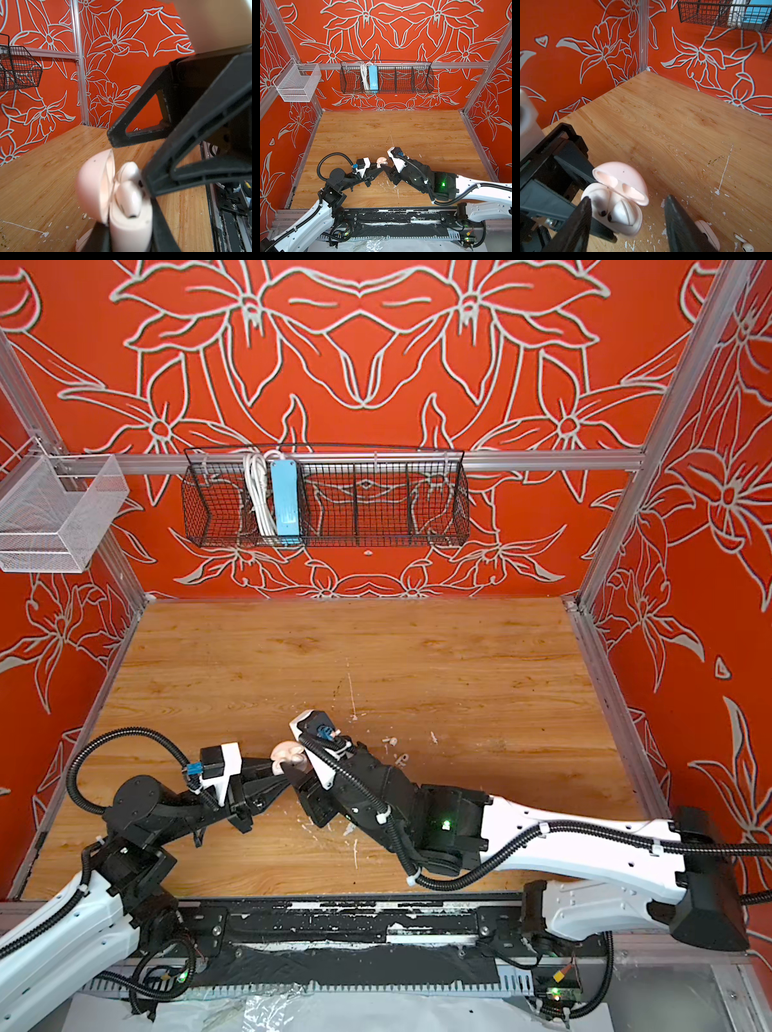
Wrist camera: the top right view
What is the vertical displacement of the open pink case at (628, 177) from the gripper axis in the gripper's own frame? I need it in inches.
up by 0.3 inches
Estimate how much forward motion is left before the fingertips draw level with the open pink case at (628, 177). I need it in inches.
approx. 0.6 inches
